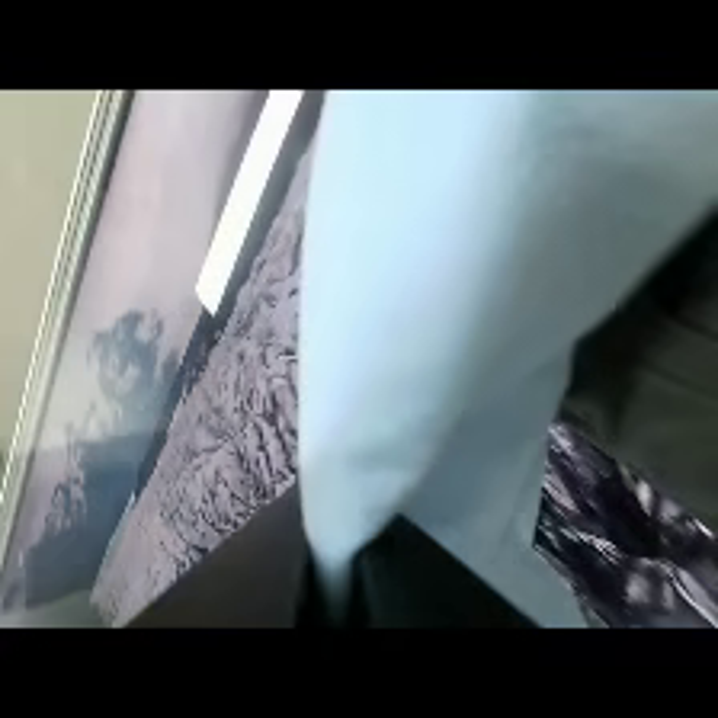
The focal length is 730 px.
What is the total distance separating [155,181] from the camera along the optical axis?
909mm

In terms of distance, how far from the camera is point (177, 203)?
914 millimetres

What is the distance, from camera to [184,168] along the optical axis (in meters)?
0.89

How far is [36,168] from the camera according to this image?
35.92 inches

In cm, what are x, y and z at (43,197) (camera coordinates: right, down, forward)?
(-34.2, -25.7, 93.7)

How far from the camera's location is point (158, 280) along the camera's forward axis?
0.98 m

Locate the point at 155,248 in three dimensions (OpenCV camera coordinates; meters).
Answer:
(-0.204, -0.196, 0.956)

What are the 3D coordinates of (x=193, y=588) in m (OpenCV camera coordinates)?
(-0.022, 0.035, 0.134)

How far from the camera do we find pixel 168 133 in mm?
876

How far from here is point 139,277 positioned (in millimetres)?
984

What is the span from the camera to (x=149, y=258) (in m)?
0.97

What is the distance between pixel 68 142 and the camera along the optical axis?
3.003ft
